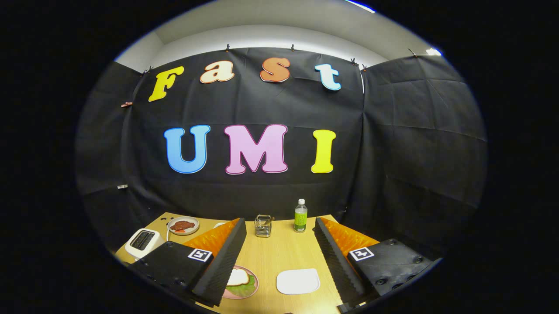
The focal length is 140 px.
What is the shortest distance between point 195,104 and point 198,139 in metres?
0.269

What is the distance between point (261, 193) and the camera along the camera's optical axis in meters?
0.839

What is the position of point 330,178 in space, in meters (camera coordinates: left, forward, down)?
(-0.323, 0.935, 0.124)

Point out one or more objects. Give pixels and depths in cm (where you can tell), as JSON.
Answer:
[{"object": "green-labelled bottle", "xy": [300, 215], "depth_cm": 63.4}, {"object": "wooden table", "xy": [284, 255], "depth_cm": 47.6}, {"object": "white toaster", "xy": [141, 241]}, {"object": "white tray", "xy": [298, 281]}, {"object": "pink plate", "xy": [255, 283]}, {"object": "wire holder", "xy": [263, 226]}]

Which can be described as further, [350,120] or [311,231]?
[350,120]

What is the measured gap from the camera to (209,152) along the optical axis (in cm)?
75.0

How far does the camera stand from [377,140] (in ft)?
2.803

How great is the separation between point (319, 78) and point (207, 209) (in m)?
1.283

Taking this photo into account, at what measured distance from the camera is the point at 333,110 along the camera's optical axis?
884 mm

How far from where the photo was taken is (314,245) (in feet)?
1.774

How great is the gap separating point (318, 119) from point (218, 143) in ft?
2.089

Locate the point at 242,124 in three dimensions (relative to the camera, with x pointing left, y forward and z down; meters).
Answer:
(0.234, 0.772, -0.252)

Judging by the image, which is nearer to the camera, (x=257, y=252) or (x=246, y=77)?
(x=257, y=252)

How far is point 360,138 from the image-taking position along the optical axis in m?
0.955

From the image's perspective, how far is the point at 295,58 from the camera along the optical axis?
0.787m

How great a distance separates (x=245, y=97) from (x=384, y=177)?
1.077m

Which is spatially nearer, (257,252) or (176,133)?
(257,252)

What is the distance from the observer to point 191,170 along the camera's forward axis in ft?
2.418
